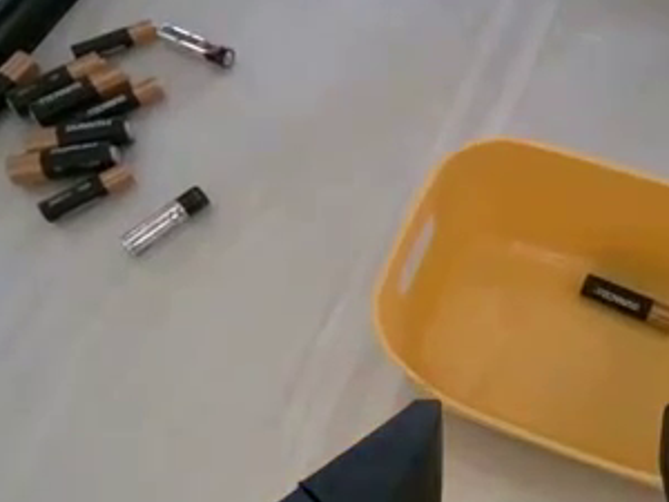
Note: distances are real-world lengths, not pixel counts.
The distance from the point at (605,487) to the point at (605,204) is 11.2 cm.
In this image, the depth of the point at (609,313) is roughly 29.3 cm.
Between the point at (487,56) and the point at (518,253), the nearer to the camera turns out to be the point at (518,253).
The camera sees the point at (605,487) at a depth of 26.0 cm.
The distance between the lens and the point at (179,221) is 35.3 cm.
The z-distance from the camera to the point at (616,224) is 28.1 cm.
